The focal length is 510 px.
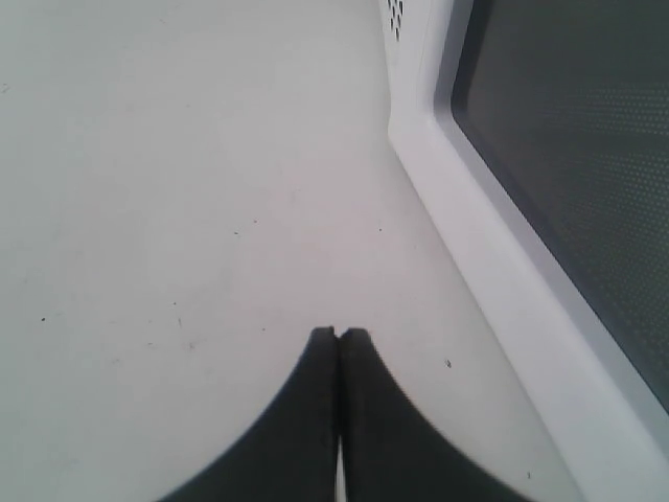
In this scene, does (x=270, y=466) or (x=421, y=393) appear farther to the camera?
(x=421, y=393)

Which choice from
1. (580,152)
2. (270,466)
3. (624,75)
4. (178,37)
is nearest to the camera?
(270,466)

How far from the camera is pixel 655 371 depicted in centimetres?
17.3

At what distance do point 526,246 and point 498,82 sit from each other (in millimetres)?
80

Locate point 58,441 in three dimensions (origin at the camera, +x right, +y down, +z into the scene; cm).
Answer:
(-11.5, 8.9, 21.7)

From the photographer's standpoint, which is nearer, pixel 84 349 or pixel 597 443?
pixel 597 443

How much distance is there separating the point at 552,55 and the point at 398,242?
0.481 feet

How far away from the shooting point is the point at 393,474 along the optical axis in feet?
0.21

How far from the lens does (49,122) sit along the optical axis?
39.4 centimetres

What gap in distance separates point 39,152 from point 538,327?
13.50 inches

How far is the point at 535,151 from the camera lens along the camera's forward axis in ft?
0.73

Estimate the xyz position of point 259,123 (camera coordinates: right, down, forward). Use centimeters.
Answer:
(-5.8, -8.3, 41.0)

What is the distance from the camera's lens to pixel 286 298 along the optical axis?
28.0 centimetres

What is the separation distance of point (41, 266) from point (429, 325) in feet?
0.71

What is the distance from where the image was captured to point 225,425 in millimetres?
226

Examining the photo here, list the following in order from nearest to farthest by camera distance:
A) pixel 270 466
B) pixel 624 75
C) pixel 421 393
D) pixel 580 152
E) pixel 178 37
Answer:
pixel 270 466, pixel 624 75, pixel 580 152, pixel 421 393, pixel 178 37

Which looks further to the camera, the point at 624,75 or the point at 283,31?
the point at 283,31

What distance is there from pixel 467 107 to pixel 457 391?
0.15 m

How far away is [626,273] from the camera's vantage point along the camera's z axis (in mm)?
181

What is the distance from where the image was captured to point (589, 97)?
0.613ft

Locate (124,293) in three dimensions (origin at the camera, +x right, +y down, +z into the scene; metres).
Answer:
(-0.111, 0.035, 0.277)

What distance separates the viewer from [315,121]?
41.8cm

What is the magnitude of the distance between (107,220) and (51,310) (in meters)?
0.07
